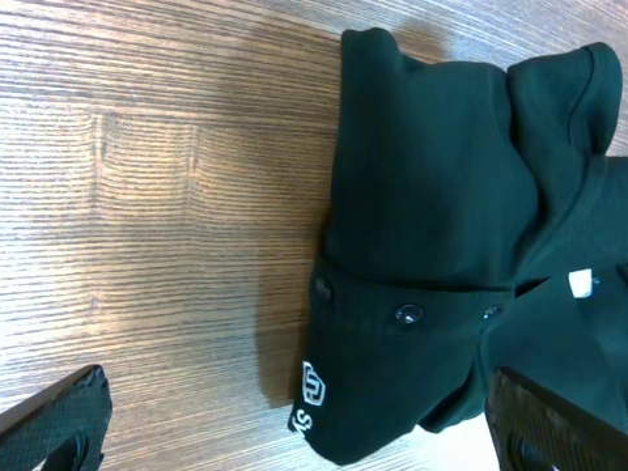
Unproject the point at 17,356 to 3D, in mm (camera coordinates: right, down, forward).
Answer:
(-119, 49, 165)

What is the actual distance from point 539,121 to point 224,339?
6.84 inches

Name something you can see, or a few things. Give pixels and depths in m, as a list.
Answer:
- small white logo (312, 385): 0.215 m
- clothes (432, 224): 0.172 m

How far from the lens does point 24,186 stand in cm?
14.9

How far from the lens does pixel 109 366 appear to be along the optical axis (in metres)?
0.19

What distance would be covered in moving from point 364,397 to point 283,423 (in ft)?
0.25

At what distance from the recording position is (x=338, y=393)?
0.677ft

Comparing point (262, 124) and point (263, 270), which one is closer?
point (262, 124)

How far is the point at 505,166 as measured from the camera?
0.569 feet

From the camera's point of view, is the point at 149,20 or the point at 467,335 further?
the point at 467,335

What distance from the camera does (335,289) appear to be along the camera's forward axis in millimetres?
189

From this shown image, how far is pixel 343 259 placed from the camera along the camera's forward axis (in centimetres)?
18.7

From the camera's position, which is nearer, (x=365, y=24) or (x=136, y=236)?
(x=136, y=236)

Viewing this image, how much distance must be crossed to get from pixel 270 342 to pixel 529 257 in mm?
134

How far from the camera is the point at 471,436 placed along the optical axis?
38.2 cm

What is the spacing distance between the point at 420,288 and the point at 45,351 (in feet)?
0.52

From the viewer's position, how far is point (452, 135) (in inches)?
6.52

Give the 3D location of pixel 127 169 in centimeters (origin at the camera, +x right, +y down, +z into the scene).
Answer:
(-7.4, -2.6, 16.5)
